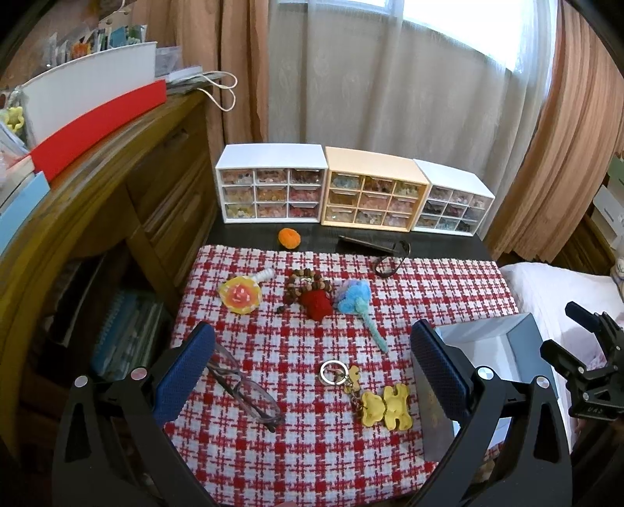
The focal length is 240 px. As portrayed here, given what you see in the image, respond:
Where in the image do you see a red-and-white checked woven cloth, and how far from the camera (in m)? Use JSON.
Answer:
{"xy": [296, 448], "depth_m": 0.195}

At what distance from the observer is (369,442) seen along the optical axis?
0.663 feet

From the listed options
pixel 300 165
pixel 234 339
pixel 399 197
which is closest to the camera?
pixel 234 339

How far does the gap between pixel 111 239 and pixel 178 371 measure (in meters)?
0.339

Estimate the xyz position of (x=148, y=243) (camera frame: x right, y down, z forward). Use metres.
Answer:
(-0.317, -0.024, 0.387)

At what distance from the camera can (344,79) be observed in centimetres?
67.5

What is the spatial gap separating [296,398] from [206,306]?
0.172 m

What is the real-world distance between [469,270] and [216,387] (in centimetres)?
46.8

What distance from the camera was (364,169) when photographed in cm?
37.1

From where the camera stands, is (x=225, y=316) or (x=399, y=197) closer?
(x=225, y=316)

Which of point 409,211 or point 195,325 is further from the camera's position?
point 409,211

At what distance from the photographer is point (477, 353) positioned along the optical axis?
27.5 centimetres

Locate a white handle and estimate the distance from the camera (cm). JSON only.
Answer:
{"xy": [240, 294], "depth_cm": 29.5}

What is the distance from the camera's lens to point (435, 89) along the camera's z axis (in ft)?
2.162

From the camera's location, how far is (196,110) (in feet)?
1.593

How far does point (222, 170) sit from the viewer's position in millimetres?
348

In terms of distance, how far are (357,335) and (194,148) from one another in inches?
22.98

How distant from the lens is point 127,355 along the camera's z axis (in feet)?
1.069

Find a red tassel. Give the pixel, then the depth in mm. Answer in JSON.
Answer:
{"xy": [312, 293], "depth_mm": 302}

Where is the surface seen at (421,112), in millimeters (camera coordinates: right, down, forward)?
(427, -562, 742)
